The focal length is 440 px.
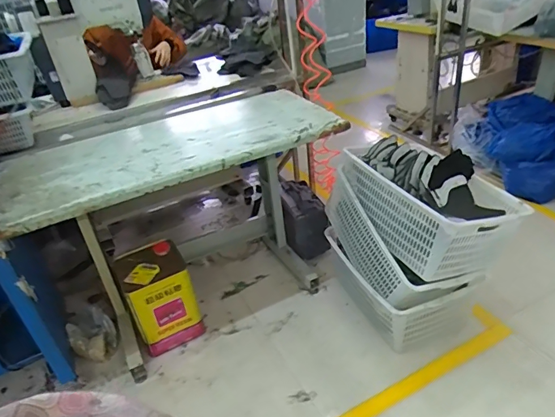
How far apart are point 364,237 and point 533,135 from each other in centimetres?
127.0

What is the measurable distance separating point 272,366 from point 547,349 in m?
0.95

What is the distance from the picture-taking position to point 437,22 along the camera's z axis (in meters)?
2.46

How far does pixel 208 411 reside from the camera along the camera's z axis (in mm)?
1368

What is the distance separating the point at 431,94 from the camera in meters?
2.72

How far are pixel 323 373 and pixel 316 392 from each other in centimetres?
7.8

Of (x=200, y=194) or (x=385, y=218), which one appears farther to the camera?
(x=200, y=194)

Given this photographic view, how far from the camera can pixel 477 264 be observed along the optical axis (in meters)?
1.37

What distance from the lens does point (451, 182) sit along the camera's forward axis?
1.47 meters

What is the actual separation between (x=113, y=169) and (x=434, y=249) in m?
1.00

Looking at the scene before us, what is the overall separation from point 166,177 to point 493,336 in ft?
4.13

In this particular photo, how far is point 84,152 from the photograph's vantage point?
60.28 inches

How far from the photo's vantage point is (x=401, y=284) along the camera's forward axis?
1393mm

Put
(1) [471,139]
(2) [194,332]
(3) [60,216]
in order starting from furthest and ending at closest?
1. (1) [471,139]
2. (2) [194,332]
3. (3) [60,216]

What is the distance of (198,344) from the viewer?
1643 millimetres

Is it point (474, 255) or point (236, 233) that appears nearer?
point (474, 255)

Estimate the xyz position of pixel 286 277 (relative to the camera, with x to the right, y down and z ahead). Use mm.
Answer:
(40, 293, 1853)

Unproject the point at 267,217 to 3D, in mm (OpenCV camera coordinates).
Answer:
(-45, 43, 1980)

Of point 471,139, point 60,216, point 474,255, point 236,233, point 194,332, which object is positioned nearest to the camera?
point 60,216

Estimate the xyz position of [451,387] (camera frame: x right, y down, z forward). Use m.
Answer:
(0.559, 0.575, 1.401)

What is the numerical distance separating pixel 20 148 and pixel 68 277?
0.72 metres

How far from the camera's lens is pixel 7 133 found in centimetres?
148.0
